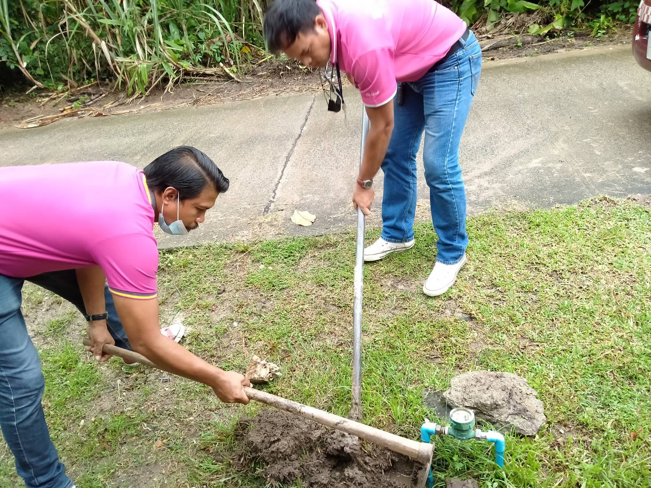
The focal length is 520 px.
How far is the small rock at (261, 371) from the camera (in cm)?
249.2
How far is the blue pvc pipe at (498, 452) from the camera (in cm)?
184.5
